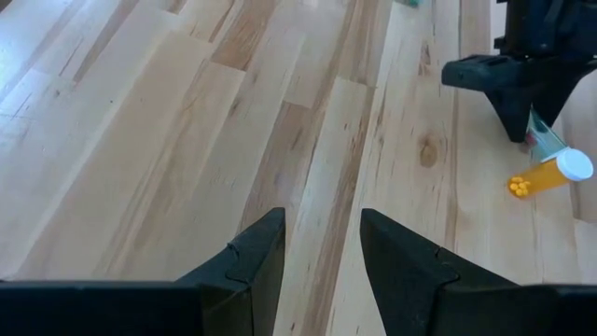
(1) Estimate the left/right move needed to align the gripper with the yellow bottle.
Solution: 8.2 inches right
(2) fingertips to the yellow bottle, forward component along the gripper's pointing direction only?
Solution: about 5.2 inches
